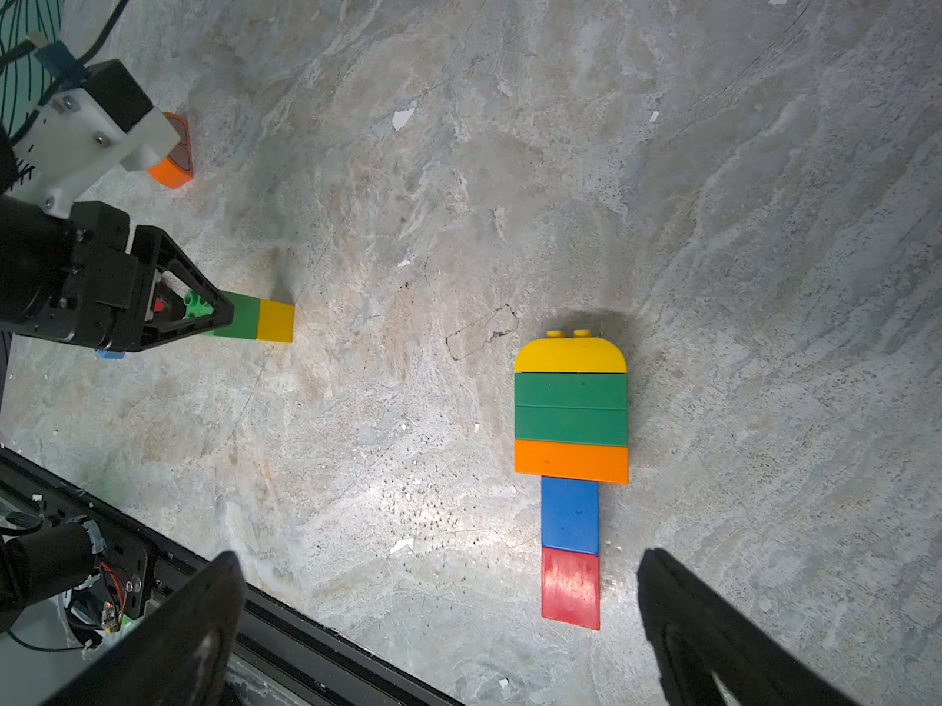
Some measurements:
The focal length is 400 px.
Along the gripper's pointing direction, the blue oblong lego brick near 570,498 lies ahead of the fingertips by 4.3 inches.
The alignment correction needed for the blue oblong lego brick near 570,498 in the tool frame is 3.1 inches right and 3.5 inches down.
